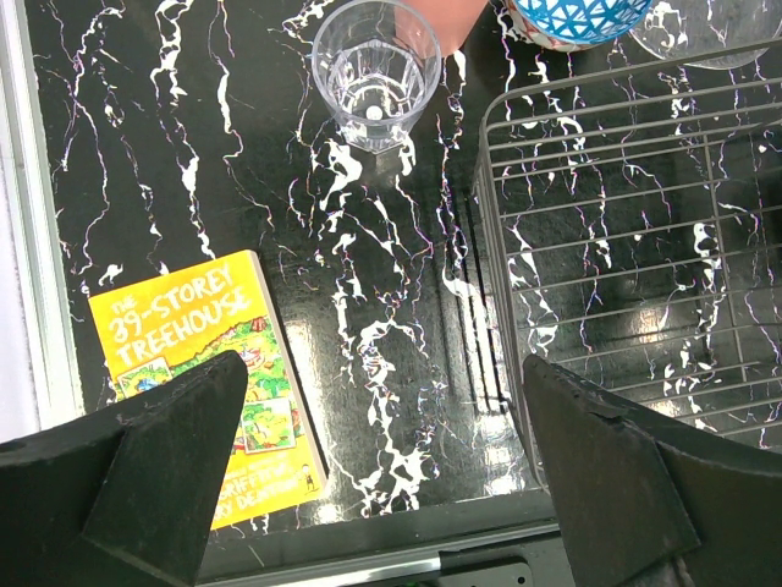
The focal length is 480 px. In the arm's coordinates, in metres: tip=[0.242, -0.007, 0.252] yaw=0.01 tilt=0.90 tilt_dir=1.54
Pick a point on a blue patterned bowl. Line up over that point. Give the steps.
Blue patterned bowl: pixel (571, 21)
Where the gripper would land: (376, 330)
Gap right in the picture ≈ 0.139 m
Gap up in the picture ≈ 0.231 m
Picture right, in the arm's axes = (cos(yaw), sin(yaw)) = (cos(0.01), sin(0.01)) = (1.000, 0.010)
Picture up, in the arm's axes = (-sin(yaw), cos(yaw)) = (-0.010, 1.000)
Move = gap right · picture right + gap up · picture up = 0.139 · (1.000, 0.010) + 0.231 · (-0.010, 1.000) = (0.137, 0.232) m
New position = tip + move = (0.242, -0.007) + (0.137, 0.232) = (0.379, 0.225) m
Length of the move = √(0.137² + 0.232²) = 0.269 m
Already lined up (within 0.02 m)? 0.269 ≥ 0.02, so no
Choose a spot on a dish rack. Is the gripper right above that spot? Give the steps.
Dish rack: pixel (628, 184)
Where the gripper would land: (376, 330)
Gap right in the picture ≈ 0.212 m
Gap up in the picture ≈ 0.126 m
Picture right, in the arm's axes = (cos(yaw), sin(yaw)) = (cos(0.01), sin(0.01)) = (1.000, 0.010)
Picture up, in the arm's axes = (-sin(yaw), cos(yaw)) = (-0.010, 1.000)
Move = gap right · picture right + gap up · picture up = 0.212 · (1.000, 0.010) + 0.126 · (-0.010, 1.000) = (0.211, 0.128) m
New position = tip + move = (0.242, -0.007) + (0.211, 0.128) = (0.453, 0.121) m
Length of the move = √(0.211² + 0.128²) = 0.247 m
Lined up (within 0.02 m)? 0.247 ≥ 0.02, so no
